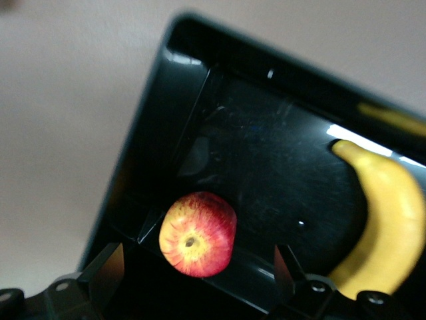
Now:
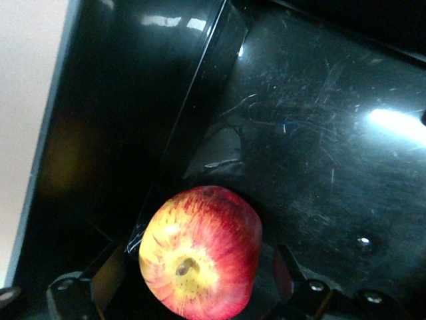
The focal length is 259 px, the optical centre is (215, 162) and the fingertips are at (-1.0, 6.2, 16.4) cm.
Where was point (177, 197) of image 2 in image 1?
[182, 199]
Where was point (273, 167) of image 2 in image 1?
[242, 178]
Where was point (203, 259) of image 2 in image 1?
[202, 236]
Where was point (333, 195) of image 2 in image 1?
[280, 195]
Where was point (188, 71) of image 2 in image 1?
[190, 105]
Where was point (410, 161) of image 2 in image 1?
[323, 173]
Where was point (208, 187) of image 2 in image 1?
[200, 192]
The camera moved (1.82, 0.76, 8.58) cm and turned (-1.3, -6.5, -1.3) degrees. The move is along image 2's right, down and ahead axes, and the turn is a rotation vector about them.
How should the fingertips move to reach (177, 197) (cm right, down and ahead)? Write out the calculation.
Match in image 1: (182, 199)
Lens distortion: small
Without the rotation = (182, 199) rotated by (1.3, 6.5, 1.3) degrees = (211, 192)
Parallax in x = 211 − 177 = 34 px
Pixels from centre = 211 − 215 = -4 px
Depth = (focal length × move right − pixels from centre × move ahead) ÷ parallax = (259 × 1.82 − (-4) × 8.58) ÷ 34 = (471.38 − (-34.32)) ÷ 34 = 505.7 ÷ 34 = 14.9 cm
Right of the camera = (x − centre x) × depth ÷ focal length = (177 − 215) × 14.9 ÷ 259 = -2.2 cm
Down from the camera = (y − centre y) × depth ÷ focal length = (197 − 162) × 14.9 ÷ 259 = 2.0 cm
From the fingertips = (right, down, depth) − fingertips = (-2.2, 2.0, 14.9) − (-1.0, 6.2, 16.4) = (-1.2, -4.2, -1.5) cm
Would closing now pinch that exact spot? no
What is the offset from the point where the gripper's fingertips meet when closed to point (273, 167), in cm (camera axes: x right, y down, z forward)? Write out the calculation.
Match in image 1: (242, 178)
Lens distortion: small
Without the rotation = (242, 178) rotated by (1.3, 6.5, 1.3) degrees = (272, 173)
Parallax in y = 173 − 167 = 6 px, too small to triangulate
Estimated depth ≈ 17.1 cm
Right of the camera = (x − centre x) × depth ÷ focal length = (273 − 215) × 17.1 ÷ 259 = 3.8 cm
Down from the camera = (y − centre y) × depth ÷ focal length = (167 − 162) × 17.1 ÷ 259 = 0.3 cm
From the fingertips = (right, down, depth) − fingertips = (3.8, 0.3, 17.1) − (-1.0, 6.2, 16.4) = (4.8, -5.9, 0.7) cm
Would closing now pinch that exact spot? no
